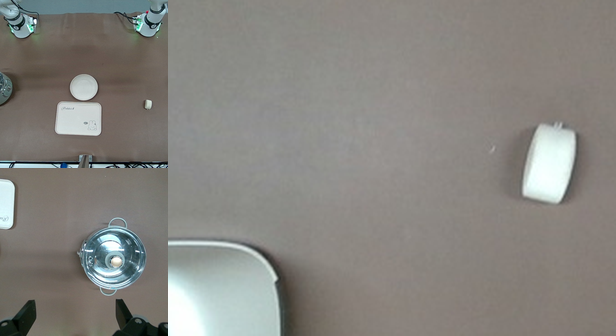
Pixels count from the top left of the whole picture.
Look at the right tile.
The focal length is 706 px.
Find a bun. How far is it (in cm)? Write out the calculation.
Pixel: (551, 164)
Edge pixels: (542, 203), (558, 124)
Size in pixels = sqrt((558 - 542)^2 + (203 - 124)^2) = 81 px
Actual size ≈ 6.6 cm
Distance from the camera = focal length * actual size / size in pixels = 706 * 6.6 / 81 = 57.5 cm
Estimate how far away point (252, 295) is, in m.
0.557
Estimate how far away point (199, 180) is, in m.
0.614
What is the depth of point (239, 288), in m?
0.540
